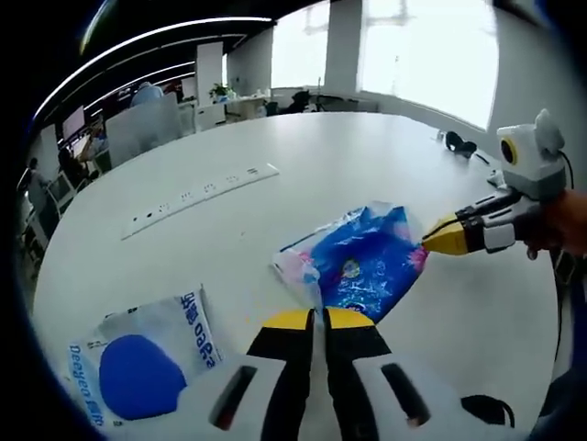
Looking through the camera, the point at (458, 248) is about 144 millimetres away.
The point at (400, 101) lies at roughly 1726 millimetres from the camera.
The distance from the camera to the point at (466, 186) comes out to 361 millimetres.
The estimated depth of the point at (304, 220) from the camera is 234 millimetres.
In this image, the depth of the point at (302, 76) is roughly 2677 millimetres.
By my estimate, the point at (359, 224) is 185 millimetres from the camera.
